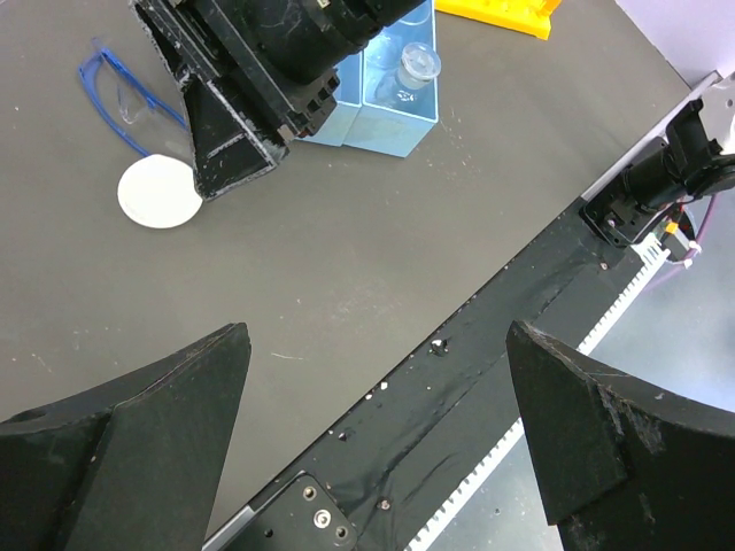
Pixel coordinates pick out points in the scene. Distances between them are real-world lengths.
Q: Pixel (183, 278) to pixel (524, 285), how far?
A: 0.336 m
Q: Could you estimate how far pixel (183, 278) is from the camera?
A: 0.377 m
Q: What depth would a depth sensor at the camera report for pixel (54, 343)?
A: 0.336 m
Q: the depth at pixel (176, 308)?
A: 0.369 m
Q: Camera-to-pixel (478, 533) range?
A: 0.389 m
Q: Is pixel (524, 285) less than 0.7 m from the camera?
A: yes
